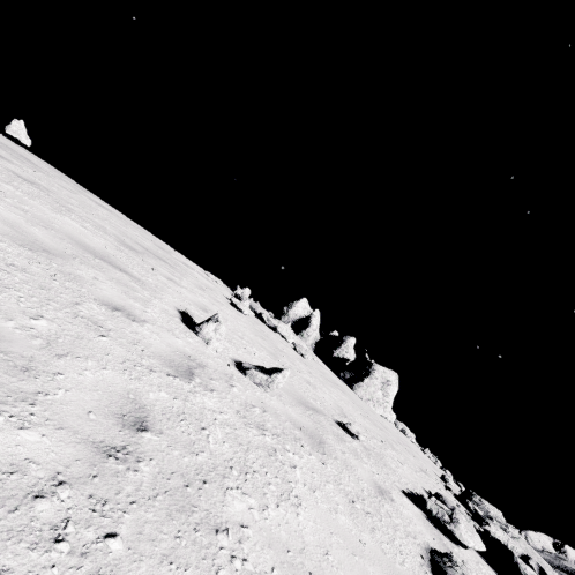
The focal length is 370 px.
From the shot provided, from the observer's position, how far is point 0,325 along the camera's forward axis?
241cm

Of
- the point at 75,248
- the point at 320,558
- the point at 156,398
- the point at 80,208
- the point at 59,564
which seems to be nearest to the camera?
the point at 59,564

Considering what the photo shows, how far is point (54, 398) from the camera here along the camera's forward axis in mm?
2088

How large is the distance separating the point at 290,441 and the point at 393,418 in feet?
70.1

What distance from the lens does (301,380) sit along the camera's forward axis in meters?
8.76

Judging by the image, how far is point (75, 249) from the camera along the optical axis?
5.34 metres

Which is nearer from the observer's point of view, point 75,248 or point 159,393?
point 159,393

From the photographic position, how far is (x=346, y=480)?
167 inches

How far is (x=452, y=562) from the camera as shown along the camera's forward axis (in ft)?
12.4

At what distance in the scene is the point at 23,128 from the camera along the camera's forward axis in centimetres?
1247

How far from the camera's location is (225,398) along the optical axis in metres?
3.99

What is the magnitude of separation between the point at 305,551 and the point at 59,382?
75.5 inches

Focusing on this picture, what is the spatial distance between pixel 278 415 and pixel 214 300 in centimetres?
615

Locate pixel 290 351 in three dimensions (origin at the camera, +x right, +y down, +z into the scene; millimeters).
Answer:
(118, 2340, 12935)

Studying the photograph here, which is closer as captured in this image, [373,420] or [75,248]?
[75,248]

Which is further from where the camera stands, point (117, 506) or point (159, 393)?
point (159, 393)

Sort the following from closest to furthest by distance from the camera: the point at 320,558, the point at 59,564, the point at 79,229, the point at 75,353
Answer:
the point at 59,564 → the point at 320,558 → the point at 75,353 → the point at 79,229

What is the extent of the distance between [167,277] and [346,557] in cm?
711

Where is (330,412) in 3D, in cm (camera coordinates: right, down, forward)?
(93, 270, 762)

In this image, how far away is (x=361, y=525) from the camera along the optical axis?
3.34 meters

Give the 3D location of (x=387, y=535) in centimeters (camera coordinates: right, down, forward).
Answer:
(103, 256, 356)

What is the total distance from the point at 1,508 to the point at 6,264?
8.57 feet

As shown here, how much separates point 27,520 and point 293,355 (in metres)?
11.6
